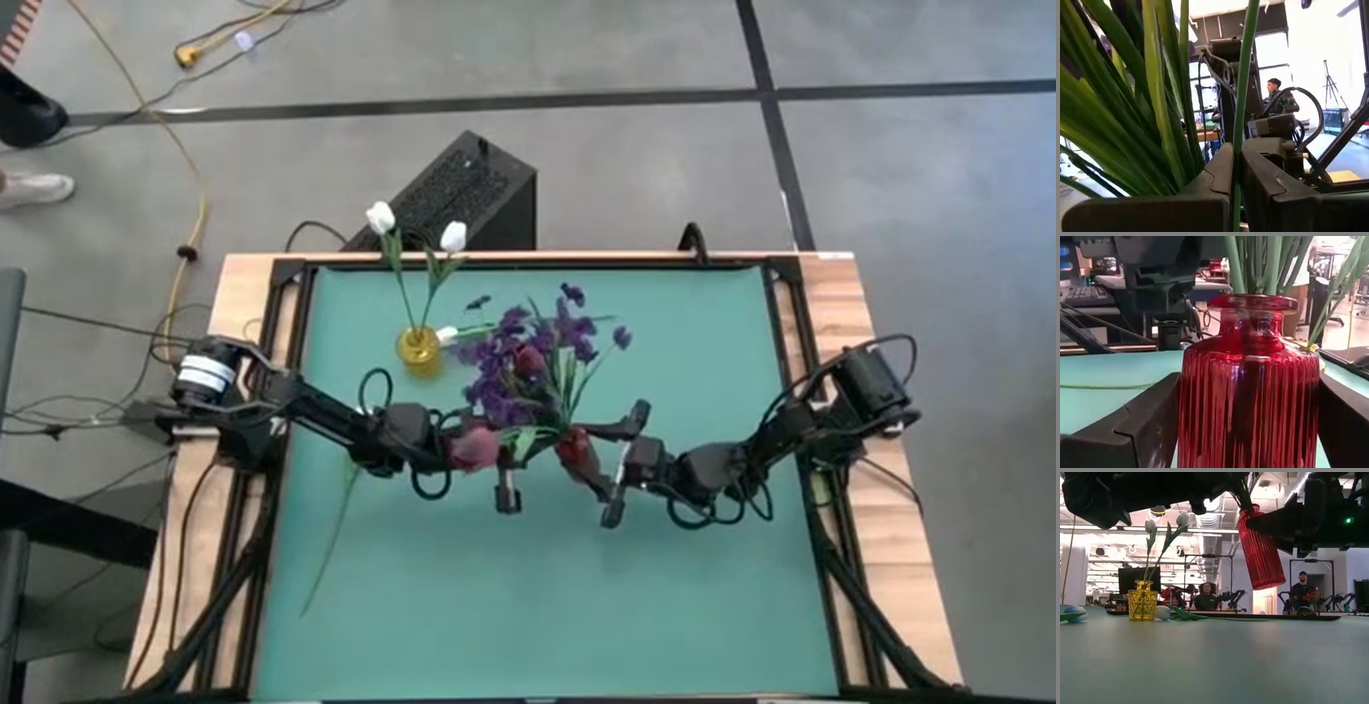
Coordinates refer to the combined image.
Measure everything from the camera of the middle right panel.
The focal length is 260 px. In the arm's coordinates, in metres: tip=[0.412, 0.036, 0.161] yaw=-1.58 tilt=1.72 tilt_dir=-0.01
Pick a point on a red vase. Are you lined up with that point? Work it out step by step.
Red vase: at (1249, 404)
Spot straight below the gripper: (1247, 385)
Gap right in the image ≈ -0.003 m
Gap up in the image ≈ -0.027 m
Image right, in the arm's axes = (cos(yaw), sin(yaw)) = (cos(-1.58), sin(-1.58)) = (-0.009, -1.000)
Image up, in the arm's axes = (-sin(yaw), cos(yaw)) = (1.000, -0.009)
Move = gap right × image right + gap up × image up = -0.003 × (-0.009, -1.000) + (-0.027) × (1.000, -0.009) = (-0.027, 0.003) m
Target = tip + move = (0.412, 0.036) + (-0.027, 0.003) = (0.385, 0.039) m
Length of the move = √((-0.027)² + 0.003²) = 0.027 m
Lined up (within 0.02 m)? 0.027 ≥ 0.02, so no
